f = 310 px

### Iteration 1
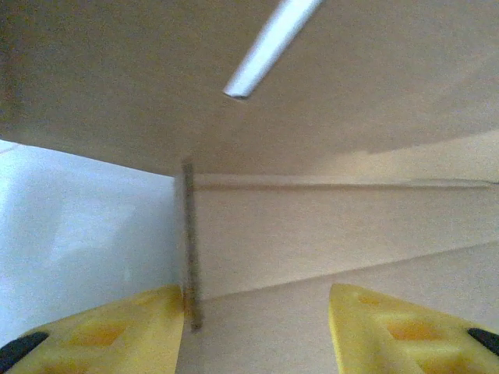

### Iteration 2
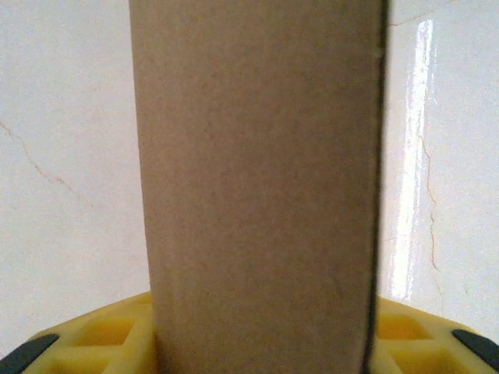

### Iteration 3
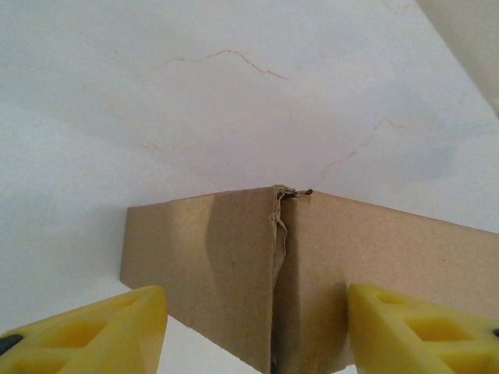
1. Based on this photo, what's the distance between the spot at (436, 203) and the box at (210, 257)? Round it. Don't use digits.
Forty-six centimetres.
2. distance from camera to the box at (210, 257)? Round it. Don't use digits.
Eleven centimetres.
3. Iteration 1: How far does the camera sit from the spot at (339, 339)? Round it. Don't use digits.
Eight centimetres.
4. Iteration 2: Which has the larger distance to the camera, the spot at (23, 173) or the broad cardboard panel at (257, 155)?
The spot at (23, 173).
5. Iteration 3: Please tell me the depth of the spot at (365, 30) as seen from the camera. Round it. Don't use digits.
Thirty-seven centimetres.
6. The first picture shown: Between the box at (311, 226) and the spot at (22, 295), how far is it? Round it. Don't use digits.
Thirteen centimetres.
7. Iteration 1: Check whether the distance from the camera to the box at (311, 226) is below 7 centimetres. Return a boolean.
False
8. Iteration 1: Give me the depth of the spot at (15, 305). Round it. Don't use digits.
Ten centimetres.
